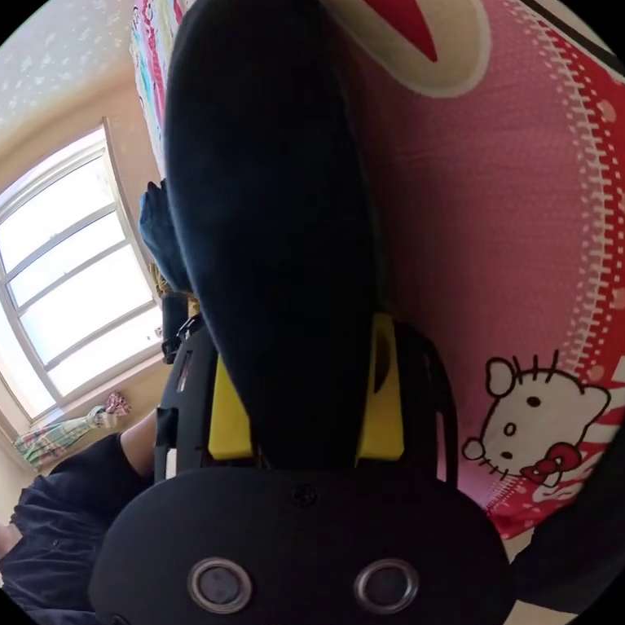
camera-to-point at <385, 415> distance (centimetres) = 7
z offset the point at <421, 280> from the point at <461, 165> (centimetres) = 4
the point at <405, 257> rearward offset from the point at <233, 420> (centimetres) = 5
